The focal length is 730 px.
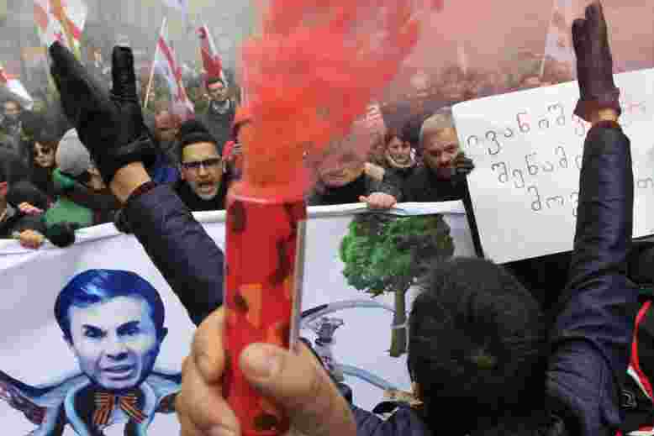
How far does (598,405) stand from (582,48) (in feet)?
2.43

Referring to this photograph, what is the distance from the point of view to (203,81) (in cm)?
644

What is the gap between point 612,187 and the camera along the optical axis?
126 centimetres

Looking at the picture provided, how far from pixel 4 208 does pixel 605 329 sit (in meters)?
2.43

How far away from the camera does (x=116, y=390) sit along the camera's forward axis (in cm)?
239

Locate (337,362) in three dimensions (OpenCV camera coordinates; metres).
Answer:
(0.04, 0.54, 2.69)

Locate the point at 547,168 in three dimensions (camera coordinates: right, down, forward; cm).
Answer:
(83, -19, 273)

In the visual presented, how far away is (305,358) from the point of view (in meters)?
0.78

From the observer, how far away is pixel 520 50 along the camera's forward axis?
3038 mm

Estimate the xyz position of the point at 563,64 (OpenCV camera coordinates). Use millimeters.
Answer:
(975, -634, 2987)

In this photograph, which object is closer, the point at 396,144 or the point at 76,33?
the point at 396,144

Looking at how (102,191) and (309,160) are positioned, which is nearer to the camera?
(309,160)

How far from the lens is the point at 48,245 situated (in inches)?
93.7

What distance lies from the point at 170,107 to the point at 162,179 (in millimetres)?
2074

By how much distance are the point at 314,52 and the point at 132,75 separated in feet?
2.13

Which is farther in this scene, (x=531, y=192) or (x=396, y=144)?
(x=396, y=144)

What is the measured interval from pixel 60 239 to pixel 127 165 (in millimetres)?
1291

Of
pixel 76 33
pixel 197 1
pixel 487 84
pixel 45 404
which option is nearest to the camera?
pixel 45 404

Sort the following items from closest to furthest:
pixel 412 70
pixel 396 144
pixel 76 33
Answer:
pixel 412 70 < pixel 396 144 < pixel 76 33

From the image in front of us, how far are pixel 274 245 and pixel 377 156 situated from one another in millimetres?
2893

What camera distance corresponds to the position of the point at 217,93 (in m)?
5.74

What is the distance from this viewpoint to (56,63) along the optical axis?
3.75ft

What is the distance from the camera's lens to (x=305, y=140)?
0.74 meters
